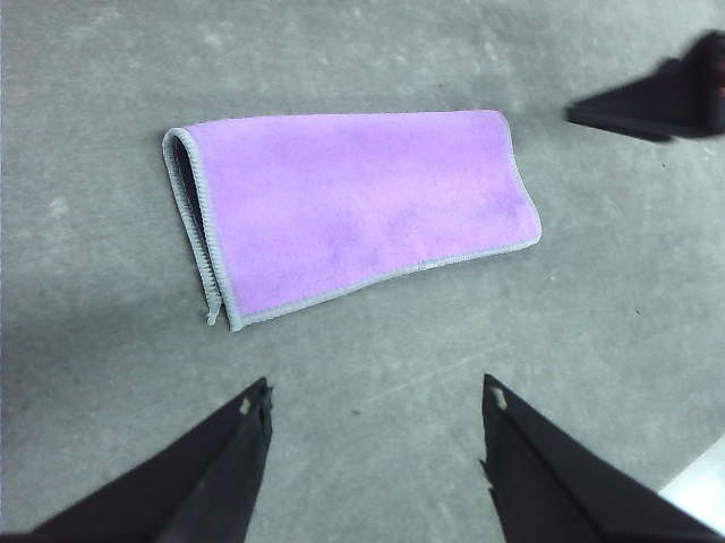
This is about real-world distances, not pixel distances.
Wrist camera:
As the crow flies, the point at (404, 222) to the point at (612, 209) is 9 inches.
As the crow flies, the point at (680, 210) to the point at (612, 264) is 6 inches.
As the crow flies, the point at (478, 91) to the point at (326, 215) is 8 inches.
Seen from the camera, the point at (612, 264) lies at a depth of 18 inches.
